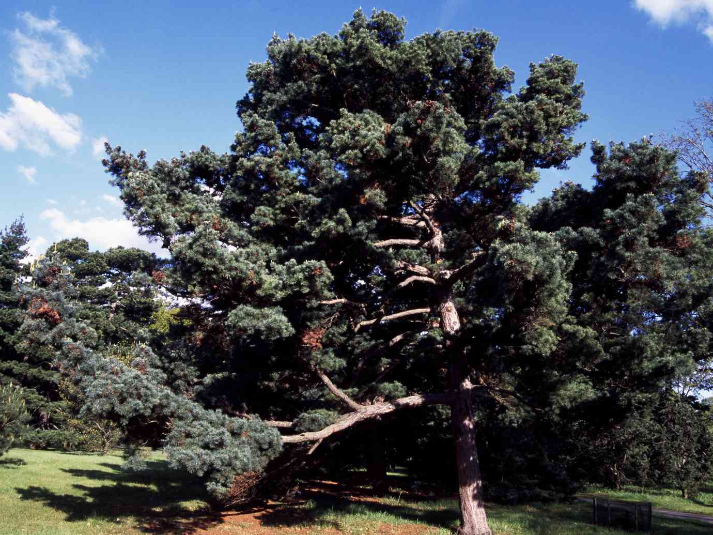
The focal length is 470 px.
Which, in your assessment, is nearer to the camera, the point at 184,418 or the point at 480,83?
the point at 184,418

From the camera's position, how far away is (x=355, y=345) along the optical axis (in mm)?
12544

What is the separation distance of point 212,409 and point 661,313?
1060 centimetres

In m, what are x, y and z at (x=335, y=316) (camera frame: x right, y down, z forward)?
(-0.48, 1.12, 10.92)

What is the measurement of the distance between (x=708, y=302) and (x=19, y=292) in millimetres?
14525

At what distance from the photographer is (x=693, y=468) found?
69.4 feet

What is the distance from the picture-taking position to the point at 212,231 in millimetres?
8767

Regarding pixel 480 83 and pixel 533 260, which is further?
pixel 480 83

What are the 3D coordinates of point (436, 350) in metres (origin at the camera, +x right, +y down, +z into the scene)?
(2.30, 2.39, 13.53)

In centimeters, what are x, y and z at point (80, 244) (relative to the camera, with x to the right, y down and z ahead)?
(-2568, -213, 4455)

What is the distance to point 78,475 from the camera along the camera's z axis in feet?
61.3

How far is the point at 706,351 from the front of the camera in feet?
32.9

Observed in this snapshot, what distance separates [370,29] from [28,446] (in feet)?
111

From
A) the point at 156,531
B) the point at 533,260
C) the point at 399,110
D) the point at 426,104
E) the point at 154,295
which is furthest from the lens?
the point at 154,295

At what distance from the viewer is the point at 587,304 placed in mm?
10236

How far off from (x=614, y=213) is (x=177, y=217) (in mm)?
9301

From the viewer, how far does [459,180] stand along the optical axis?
34.6 ft

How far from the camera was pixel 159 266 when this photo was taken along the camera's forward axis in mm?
14385

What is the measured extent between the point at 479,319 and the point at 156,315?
41.2 meters

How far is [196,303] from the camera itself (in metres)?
11.3

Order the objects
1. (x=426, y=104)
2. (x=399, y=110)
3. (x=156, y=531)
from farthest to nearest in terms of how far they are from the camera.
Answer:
(x=399, y=110), (x=156, y=531), (x=426, y=104)

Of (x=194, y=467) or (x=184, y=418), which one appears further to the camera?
(x=184, y=418)

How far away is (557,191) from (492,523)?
29.6 feet
